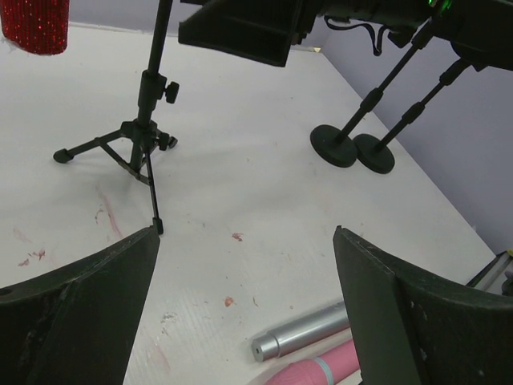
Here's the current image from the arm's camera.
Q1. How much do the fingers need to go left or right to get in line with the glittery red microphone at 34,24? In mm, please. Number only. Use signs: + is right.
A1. -145

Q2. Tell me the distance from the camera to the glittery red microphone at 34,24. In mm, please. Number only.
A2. 210

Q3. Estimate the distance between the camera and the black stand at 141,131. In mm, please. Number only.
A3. 348

